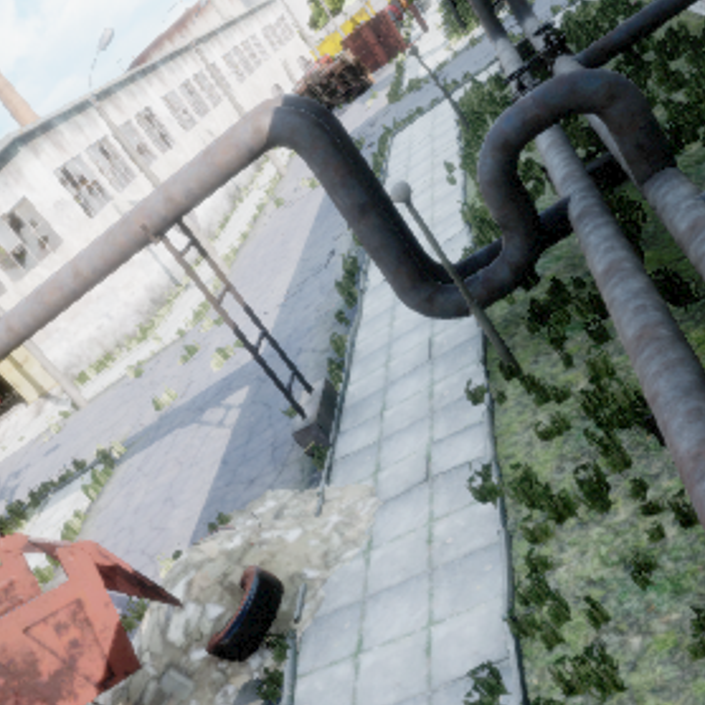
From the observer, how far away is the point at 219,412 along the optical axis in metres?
21.1

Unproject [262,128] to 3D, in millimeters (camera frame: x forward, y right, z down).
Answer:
(12896, -1447, -3288)

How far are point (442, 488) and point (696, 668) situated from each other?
5.03 metres

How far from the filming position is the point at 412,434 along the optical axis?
13558 millimetres

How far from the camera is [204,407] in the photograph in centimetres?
2234

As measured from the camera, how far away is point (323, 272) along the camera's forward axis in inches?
1030

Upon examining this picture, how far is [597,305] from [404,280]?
2952 millimetres

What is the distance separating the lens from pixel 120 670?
9.34 m

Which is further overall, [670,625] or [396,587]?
[396,587]

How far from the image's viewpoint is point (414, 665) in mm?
8850

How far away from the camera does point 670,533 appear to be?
8449 mm

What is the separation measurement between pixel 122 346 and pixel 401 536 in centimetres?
3071

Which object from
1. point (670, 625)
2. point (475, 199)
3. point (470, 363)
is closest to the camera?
point (670, 625)

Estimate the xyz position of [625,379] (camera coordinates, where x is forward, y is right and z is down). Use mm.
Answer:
(10594, 3286, 412)

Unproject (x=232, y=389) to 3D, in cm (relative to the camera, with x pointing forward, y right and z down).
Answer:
(2206, -337, 107)

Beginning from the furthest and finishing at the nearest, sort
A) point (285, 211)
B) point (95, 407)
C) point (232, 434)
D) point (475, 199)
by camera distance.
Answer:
point (285, 211) → point (95, 407) → point (475, 199) → point (232, 434)

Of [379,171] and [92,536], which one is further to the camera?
[379,171]

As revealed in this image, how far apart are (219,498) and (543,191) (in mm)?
9781

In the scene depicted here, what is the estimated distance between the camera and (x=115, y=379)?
110ft

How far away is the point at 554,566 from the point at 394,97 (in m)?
39.8

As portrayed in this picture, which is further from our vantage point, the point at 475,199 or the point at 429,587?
the point at 475,199

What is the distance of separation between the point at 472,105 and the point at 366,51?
3840 cm

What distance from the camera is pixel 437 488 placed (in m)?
11.7
